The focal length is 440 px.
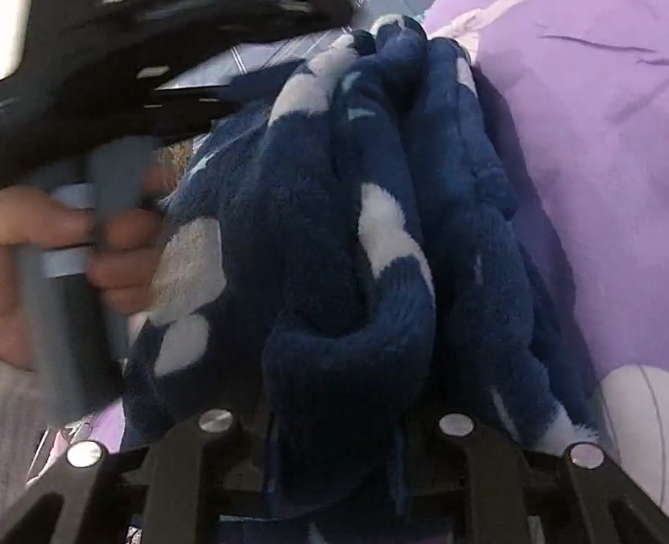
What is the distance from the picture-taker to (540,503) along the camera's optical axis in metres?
0.067

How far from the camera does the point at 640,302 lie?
0.089 meters

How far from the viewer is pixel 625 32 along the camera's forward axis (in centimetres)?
13.6

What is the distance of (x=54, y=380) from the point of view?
0.139 m

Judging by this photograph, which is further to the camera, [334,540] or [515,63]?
[515,63]

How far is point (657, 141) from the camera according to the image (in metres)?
0.102

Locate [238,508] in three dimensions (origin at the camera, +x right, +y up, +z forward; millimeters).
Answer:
(-18, -44, 71)

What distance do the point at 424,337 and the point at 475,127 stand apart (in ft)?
0.332

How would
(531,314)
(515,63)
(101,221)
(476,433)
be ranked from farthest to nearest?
(515,63)
(101,221)
(531,314)
(476,433)

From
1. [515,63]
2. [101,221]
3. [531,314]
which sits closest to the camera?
[531,314]

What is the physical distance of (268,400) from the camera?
0.088 metres

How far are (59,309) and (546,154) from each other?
0.637 feet

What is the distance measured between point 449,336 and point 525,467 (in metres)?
0.038

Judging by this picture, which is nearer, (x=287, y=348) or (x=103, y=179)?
(x=287, y=348)

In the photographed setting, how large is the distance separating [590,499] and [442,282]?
68mm

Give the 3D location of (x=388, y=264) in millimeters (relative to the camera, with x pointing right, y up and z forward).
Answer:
(12, 2, 95)

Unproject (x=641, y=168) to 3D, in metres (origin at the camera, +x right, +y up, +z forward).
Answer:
(0.092, 0.029, 0.105)

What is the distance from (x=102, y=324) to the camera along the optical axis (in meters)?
0.147

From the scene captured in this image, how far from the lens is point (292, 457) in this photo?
87 mm

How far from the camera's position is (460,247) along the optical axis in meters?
0.114

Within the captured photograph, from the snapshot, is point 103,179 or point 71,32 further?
point 103,179
